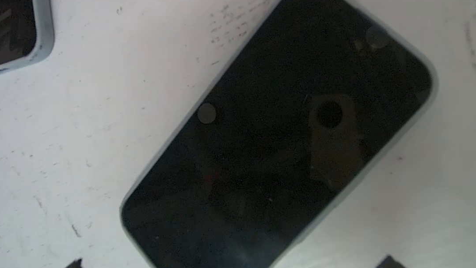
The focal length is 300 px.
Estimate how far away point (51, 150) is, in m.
0.18
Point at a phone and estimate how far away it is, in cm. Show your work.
Pixel: (320, 92)
Opposite edges: (205, 94), (330, 208)
Size in the image = √((330 - 205)² + (208 - 94)²) = 169 px
Actual size ≈ 7.3 cm
Distance = focal length × actual size / size in the image = 300 × 7.3 / 169 = 13.0 cm
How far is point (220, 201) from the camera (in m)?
0.14
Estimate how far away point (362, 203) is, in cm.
13.1
